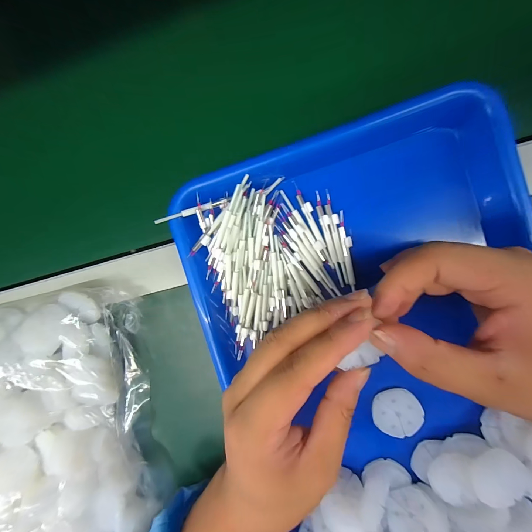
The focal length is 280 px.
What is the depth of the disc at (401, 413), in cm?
22.3
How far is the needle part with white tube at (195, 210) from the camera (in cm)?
22.1
